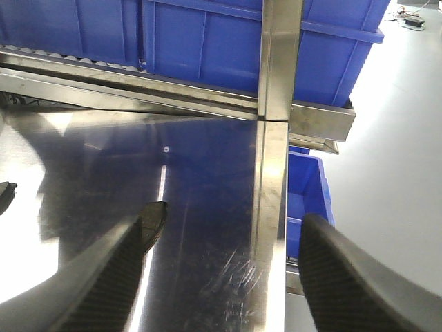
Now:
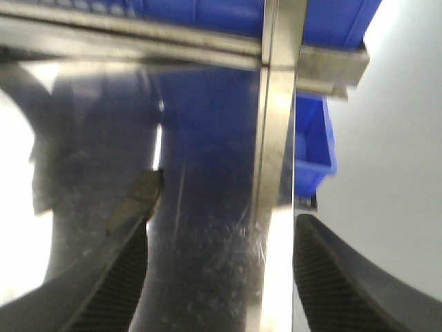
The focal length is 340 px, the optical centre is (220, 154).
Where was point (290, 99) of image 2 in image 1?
[284, 145]
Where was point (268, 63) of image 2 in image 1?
[264, 114]
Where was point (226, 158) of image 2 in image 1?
[224, 194]
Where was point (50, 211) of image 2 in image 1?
[57, 239]
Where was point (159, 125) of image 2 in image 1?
[163, 166]
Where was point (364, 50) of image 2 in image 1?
[350, 106]
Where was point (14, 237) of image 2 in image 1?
[23, 260]
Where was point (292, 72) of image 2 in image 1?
[285, 122]
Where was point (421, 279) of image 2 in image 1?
out of view
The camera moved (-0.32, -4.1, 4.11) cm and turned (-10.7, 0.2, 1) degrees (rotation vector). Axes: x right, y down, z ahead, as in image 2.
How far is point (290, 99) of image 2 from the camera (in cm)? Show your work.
In image 1: (284, 145)
Lens distortion: small
Without the rotation = (284, 145) rotated by (10.7, -0.2, -1) degrees = (283, 79)
Disparity in y = 79 - 99 = -20 px
Pixels from centre = 79 - 154 = -75 px
Depth = (focal length × move down - pixels from centre × move ahead) / disparity = (340 × (-4.1) - (-75) × 4.11) / (-20) = (-1394 - (-308.25)) / (-20) = -1085.75 / (-20) = 54.3 cm
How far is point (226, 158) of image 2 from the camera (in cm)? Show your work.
In image 1: (224, 194)
Lens distortion: small
Without the rotation = (224, 194) rotated by (10.7, -0.2, -1) degrees = (223, 130)
Disparity in y = 130 - 158 = -28 px
Pixels from centre = 130 - 154 = -24 px
Depth = (focal length × move down - pixels from centre × move ahead) / disparity = (340 × (-4.1) - (-24) × 4.11) / (-28) = (-1394 - (-98.64)) / (-28) = -1295.36 / (-28) = 46.3 cm
